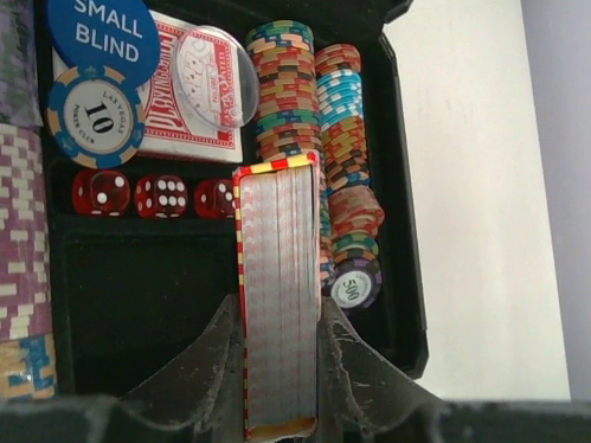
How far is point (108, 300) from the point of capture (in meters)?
0.214

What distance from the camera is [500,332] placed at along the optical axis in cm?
50.7

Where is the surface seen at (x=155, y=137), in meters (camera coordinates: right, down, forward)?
(-0.061, -0.036, 0.222)

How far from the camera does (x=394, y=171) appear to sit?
32.3 centimetres

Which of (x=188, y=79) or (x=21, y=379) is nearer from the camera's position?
(x=21, y=379)

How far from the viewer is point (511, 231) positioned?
562 millimetres

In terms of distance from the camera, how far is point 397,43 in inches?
17.17

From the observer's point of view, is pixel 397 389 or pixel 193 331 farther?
pixel 193 331

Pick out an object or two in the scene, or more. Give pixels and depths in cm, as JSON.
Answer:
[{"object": "blue SMALL BLIND button", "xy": [103, 19], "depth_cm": 20.8}, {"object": "red card box", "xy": [187, 140], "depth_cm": 23.5}]

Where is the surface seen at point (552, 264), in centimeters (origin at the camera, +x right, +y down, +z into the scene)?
(32.7, 5.5, 64.8)

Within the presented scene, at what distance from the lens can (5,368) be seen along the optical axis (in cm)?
14.7

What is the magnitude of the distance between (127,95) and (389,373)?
0.543ft

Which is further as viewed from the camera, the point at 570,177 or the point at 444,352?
the point at 570,177

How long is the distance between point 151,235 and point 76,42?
82 millimetres

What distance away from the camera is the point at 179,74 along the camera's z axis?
231 mm

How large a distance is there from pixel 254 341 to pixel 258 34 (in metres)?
0.192

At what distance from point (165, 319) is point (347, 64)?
0.180 meters

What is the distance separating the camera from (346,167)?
29.5cm
